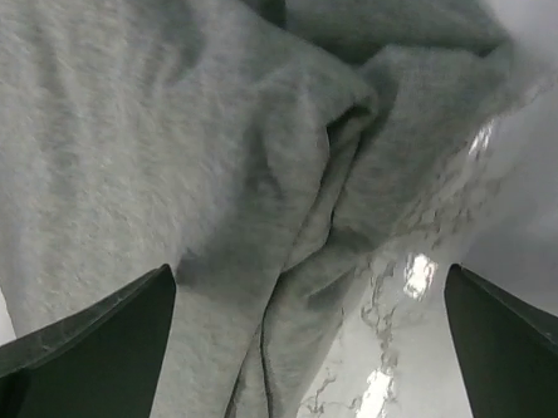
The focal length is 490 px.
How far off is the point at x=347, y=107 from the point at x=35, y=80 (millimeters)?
Somewhere around 133 millimeters.
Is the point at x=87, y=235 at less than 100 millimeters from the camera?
no
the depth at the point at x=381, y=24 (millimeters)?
Looks like 142 millimeters.
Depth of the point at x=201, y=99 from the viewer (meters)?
About 0.143 meters from the camera.
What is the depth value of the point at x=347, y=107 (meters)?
It's roughly 0.126 meters from the lens.
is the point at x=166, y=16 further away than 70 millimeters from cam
yes
